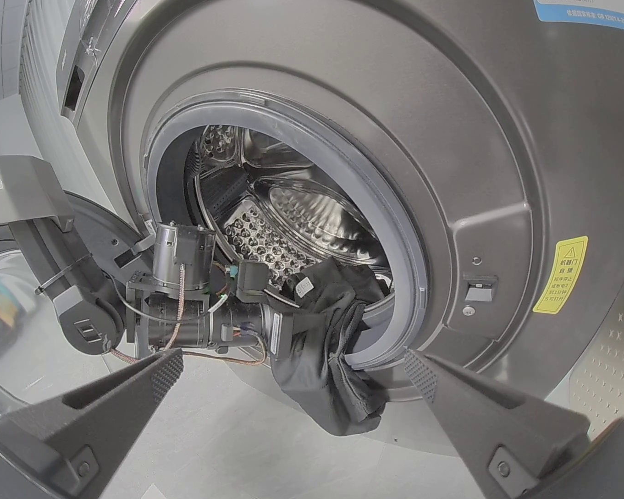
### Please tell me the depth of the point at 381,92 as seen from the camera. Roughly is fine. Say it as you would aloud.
ninety-seven millimetres

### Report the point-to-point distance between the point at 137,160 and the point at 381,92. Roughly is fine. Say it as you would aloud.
two hundred seventy-three millimetres

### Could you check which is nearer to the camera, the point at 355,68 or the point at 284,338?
the point at 355,68

